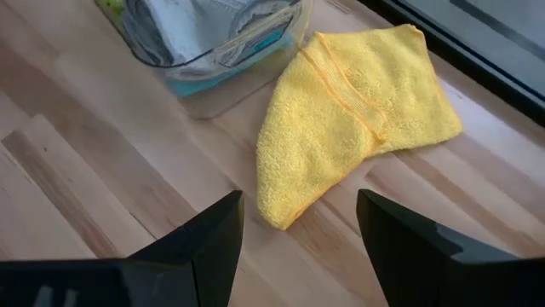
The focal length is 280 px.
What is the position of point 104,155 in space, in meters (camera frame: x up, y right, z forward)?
(-0.001, -0.173, 0.274)

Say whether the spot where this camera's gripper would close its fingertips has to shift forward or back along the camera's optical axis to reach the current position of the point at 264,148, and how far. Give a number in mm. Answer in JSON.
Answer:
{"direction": "forward", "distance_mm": 153}

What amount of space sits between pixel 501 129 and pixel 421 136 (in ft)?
0.338

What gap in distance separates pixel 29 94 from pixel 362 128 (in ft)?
1.153

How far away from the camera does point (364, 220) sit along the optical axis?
98 mm

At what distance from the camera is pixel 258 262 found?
0.248 meters

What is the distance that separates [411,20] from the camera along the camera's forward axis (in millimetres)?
337

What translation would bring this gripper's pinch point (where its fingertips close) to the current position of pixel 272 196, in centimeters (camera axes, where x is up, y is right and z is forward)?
(-1.8, -1.4, 13.6)

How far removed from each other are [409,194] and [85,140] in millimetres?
331

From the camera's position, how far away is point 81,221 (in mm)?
253

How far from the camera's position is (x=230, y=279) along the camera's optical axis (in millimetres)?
86

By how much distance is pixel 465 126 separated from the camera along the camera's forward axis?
0.303 m

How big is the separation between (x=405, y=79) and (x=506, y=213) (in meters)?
0.169

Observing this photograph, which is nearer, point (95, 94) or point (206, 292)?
point (206, 292)

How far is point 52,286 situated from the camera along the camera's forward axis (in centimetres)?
3.6

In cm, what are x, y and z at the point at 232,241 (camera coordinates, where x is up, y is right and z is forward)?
(-2.7, -1.4, 8.7)

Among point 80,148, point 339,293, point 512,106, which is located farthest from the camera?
point 512,106

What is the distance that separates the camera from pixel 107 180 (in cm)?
26.6

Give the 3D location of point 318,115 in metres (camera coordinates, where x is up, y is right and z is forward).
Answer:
(0.040, 0.042, 0.281)

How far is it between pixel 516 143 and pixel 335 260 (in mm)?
239

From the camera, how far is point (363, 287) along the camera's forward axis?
0.244 metres

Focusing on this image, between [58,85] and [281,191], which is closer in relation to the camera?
[281,191]

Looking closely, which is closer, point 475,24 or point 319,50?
point 319,50

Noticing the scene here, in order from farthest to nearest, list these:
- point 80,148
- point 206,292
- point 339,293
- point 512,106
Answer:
point 512,106 → point 80,148 → point 339,293 → point 206,292

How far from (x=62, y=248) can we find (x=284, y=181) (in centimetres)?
20.8

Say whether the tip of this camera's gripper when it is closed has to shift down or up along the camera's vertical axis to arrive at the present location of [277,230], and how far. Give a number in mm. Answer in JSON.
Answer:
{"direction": "down", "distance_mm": 52}

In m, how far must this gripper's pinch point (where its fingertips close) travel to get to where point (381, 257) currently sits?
0.035
